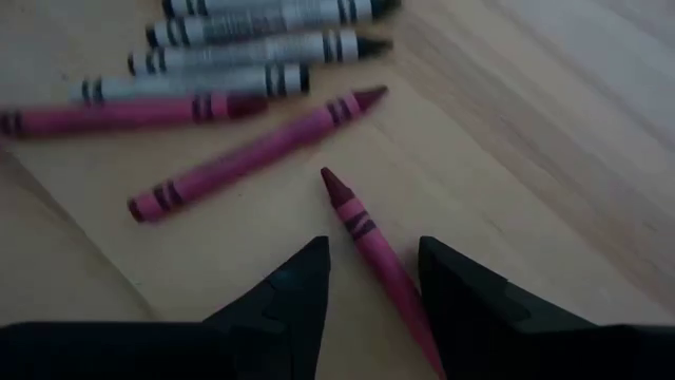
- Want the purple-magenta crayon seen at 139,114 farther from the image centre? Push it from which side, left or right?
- Right
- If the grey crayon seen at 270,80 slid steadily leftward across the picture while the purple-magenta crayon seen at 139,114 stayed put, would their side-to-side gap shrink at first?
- Yes
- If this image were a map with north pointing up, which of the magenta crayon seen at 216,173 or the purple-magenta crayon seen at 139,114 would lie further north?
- The purple-magenta crayon
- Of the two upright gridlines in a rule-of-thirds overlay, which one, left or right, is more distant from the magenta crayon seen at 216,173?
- Right
